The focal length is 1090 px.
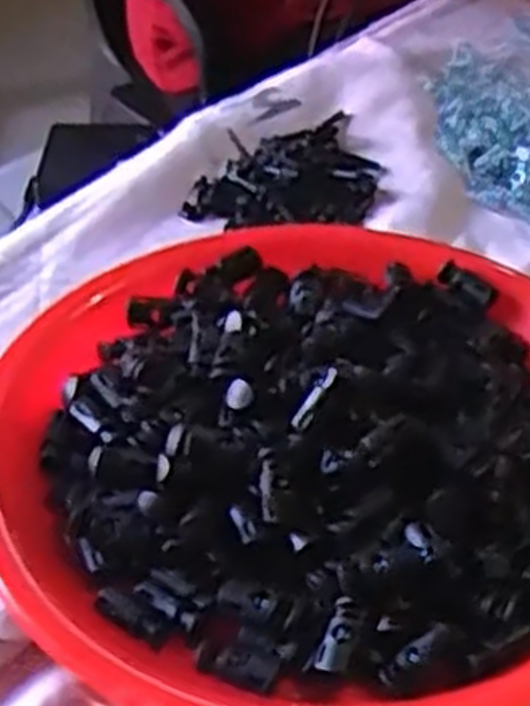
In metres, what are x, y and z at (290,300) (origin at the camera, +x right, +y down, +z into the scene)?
(0.011, -0.021, 0.469)

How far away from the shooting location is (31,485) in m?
0.39

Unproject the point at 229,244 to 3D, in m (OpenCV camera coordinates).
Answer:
(-0.015, -0.046, 0.487)

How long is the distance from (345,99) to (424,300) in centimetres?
16.5

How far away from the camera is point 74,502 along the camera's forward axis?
38.1 cm

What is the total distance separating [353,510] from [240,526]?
0.04 m

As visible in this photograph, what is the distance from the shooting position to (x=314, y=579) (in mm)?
361

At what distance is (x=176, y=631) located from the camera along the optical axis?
0.35 metres

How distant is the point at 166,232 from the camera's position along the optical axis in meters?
0.53

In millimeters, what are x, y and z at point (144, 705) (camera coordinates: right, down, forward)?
(-33, 96, 290)

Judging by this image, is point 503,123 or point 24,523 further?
point 503,123

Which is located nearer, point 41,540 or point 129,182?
point 41,540

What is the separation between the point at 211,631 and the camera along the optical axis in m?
0.35

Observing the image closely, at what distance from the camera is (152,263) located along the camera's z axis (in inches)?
18.78

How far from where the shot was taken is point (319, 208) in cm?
53.7

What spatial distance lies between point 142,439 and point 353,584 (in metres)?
0.10

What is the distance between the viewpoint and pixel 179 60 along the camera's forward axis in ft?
2.73

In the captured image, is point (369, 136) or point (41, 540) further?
point (369, 136)

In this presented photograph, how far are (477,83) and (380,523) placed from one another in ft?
1.04

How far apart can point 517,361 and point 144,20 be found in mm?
503

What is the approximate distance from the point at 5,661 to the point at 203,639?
70mm
